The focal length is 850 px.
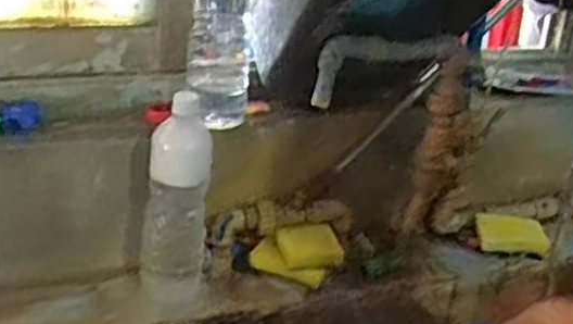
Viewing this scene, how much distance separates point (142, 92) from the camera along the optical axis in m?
1.186

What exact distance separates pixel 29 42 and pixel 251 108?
0.309m

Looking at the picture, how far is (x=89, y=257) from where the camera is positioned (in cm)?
114.8

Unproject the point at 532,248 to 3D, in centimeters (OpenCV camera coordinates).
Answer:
(41.8, 14.7, 143.4)

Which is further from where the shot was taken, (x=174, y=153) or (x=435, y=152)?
(x=435, y=152)

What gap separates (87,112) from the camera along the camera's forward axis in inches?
45.77

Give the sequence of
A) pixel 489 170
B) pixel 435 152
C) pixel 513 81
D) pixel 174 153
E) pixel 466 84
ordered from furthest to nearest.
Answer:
pixel 489 170, pixel 513 81, pixel 466 84, pixel 435 152, pixel 174 153

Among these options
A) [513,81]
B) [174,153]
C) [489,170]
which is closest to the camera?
[174,153]

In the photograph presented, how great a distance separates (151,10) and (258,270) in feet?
1.281

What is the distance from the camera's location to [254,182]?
1226mm

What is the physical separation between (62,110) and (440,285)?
65.9cm

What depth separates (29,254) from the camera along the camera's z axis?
1107 mm

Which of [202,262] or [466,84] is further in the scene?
[466,84]

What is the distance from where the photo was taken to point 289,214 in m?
1.182

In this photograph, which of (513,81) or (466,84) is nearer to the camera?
(466,84)

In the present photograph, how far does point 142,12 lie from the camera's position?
45.10 inches

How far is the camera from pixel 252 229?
3.936ft

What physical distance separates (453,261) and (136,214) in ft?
1.759

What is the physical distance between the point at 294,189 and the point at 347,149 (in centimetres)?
10.4

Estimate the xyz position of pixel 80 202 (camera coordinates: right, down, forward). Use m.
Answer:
(-0.270, 0.053, 1.128)

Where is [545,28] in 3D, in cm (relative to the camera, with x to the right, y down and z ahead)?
(47.1, -24.2, 152.5)

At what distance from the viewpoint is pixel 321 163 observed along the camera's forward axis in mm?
1191

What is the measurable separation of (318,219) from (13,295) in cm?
43.4
